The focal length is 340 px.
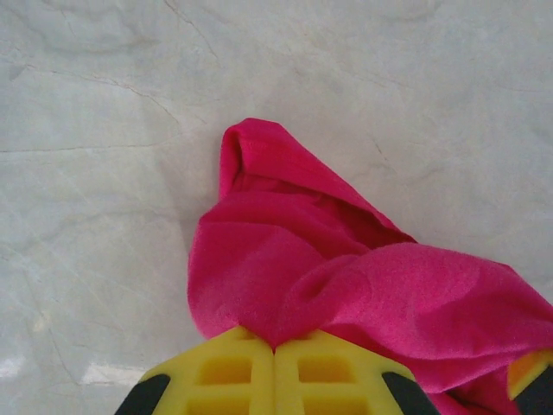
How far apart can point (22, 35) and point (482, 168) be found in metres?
0.373

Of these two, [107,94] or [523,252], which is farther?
[523,252]

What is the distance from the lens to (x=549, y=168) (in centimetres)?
34.5

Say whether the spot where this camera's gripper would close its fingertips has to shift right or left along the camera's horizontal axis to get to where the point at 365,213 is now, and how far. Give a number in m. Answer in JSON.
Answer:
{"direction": "right", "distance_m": 0.074}

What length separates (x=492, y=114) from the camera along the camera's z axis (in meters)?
0.316

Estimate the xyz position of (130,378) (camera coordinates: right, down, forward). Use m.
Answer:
(-0.100, 0.119, 0.237)

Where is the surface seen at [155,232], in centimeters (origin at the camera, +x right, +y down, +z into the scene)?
(-8.0, 1.6, 23.4)

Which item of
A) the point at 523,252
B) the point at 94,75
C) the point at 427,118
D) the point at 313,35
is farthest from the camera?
the point at 523,252

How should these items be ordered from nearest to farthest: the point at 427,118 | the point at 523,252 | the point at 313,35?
1. the point at 313,35
2. the point at 427,118
3. the point at 523,252

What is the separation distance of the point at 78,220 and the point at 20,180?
4.0cm

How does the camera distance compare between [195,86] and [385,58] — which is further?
[385,58]

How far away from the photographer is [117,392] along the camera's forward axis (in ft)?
0.771

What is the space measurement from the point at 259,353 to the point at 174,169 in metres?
0.185

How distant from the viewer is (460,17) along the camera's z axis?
0.969ft

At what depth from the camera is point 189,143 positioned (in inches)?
9.29

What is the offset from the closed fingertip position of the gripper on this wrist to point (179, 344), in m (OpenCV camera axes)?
(-0.068, 0.064, 0.153)

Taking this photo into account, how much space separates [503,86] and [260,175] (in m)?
0.257

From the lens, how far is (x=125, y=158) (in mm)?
224

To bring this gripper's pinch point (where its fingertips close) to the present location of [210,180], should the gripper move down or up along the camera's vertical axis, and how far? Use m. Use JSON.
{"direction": "up", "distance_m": 0.055}

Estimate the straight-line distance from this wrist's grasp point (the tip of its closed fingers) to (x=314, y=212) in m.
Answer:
0.158

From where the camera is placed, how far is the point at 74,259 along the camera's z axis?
22.0 cm

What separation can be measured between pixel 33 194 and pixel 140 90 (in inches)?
3.70

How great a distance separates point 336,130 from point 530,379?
20.7 centimetres

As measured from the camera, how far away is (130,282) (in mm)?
232

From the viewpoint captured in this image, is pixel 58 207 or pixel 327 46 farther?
pixel 327 46

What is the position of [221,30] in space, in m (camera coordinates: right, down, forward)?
(-0.035, -0.124, 0.236)

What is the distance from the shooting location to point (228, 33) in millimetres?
237
